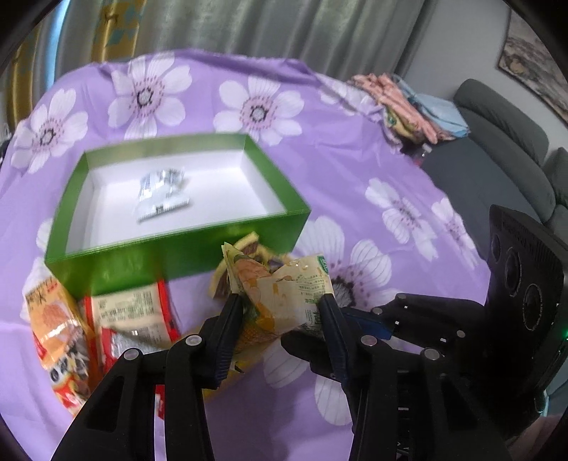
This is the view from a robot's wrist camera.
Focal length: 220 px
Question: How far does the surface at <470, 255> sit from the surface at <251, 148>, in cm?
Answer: About 67cm.

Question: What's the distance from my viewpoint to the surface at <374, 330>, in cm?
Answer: About 12cm.

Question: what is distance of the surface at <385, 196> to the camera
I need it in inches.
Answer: About 18in.

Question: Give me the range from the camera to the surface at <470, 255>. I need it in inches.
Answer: About 19in.

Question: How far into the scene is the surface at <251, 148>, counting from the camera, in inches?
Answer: About 12in.

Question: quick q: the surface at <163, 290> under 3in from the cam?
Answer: No.

